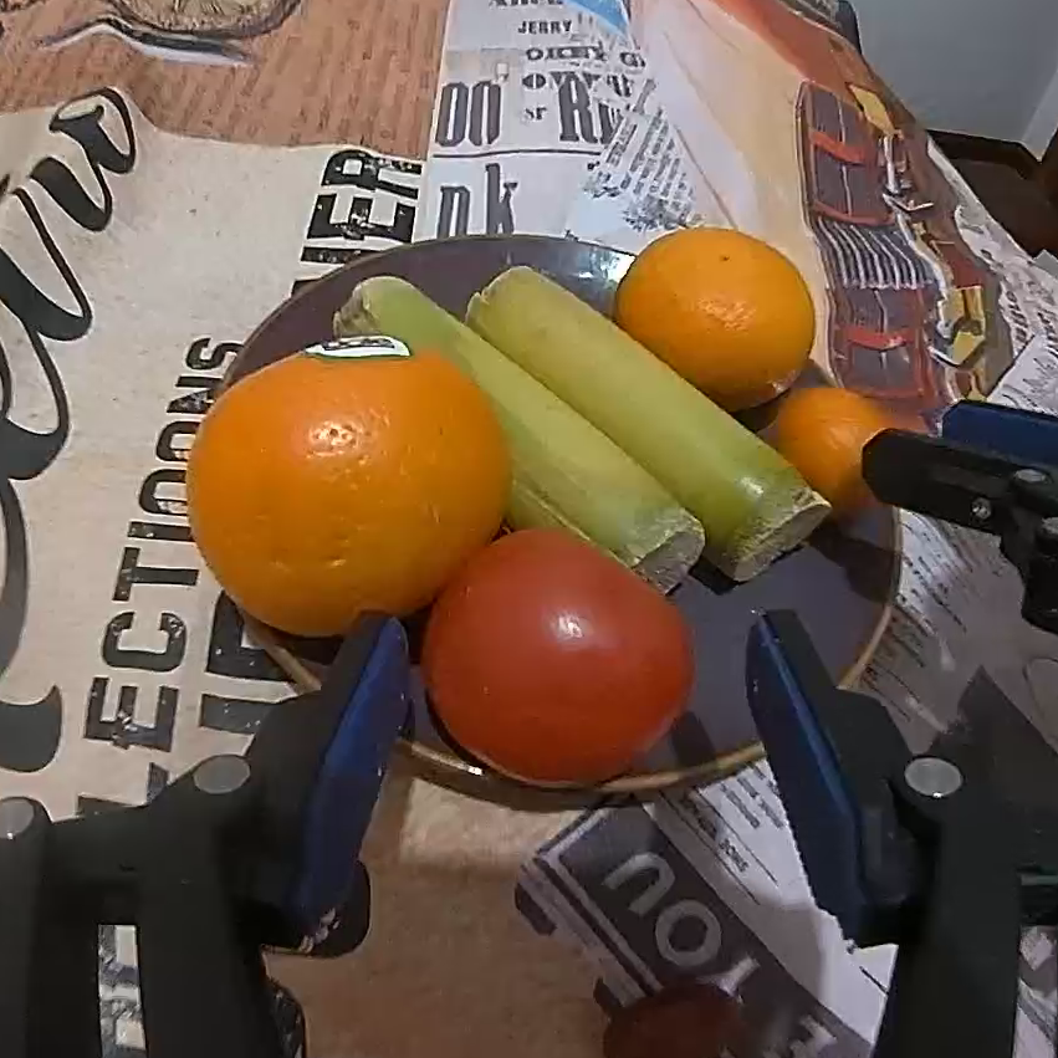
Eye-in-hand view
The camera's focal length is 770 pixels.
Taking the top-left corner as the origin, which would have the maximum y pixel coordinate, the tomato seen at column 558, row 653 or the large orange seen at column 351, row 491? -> The tomato.
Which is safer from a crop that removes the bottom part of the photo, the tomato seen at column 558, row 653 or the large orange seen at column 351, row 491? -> The large orange.
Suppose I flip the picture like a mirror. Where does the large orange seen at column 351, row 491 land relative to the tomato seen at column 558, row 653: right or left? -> Right.
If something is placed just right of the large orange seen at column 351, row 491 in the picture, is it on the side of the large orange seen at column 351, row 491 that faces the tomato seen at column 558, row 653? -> Yes.
